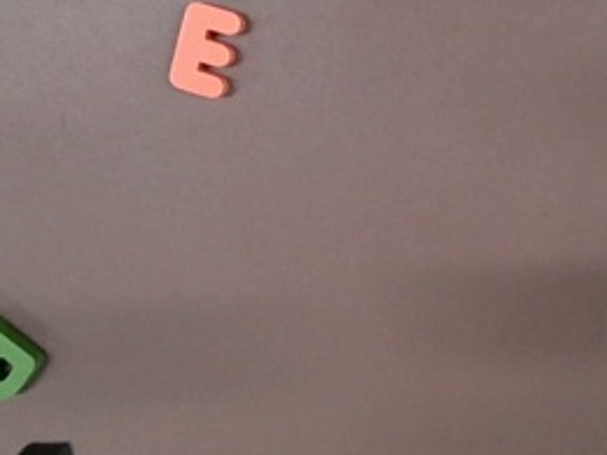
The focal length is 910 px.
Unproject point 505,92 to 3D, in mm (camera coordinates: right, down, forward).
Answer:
(71, -48, 312)

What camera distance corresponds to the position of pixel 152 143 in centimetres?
34.0

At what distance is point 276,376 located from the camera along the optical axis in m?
0.350

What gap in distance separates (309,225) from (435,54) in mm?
77

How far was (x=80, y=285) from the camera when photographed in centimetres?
35.7

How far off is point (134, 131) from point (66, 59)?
3.6cm

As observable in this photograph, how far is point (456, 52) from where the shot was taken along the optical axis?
12.28 inches

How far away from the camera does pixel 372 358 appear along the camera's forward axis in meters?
0.342

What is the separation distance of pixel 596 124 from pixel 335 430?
15.0 cm

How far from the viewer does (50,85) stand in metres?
0.343

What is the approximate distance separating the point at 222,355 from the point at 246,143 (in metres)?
0.082

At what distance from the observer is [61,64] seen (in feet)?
1.116

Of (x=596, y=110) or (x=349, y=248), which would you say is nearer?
(x=596, y=110)

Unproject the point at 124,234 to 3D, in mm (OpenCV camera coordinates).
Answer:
(-66, 2, 350)

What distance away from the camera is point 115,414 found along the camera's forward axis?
366mm

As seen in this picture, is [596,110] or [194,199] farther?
[194,199]

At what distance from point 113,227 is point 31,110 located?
0.053 m

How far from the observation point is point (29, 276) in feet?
1.183

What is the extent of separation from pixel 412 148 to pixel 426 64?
0.030 m

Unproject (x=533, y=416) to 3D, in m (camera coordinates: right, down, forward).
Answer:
(0.086, 0.070, 0.335)
